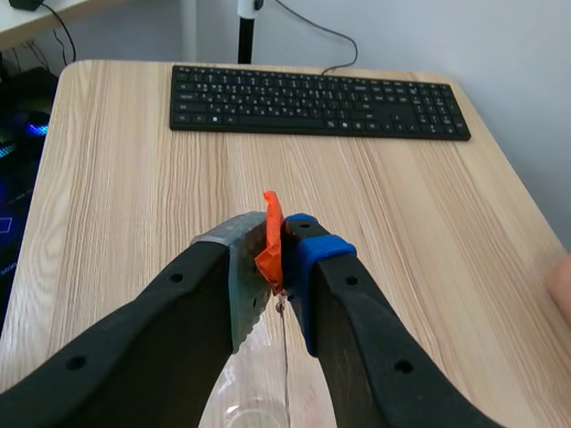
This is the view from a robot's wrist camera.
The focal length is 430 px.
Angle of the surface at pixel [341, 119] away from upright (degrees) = 85
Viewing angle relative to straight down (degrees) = 39
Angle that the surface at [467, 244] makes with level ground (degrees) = 0
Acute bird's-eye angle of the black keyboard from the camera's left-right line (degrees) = 6
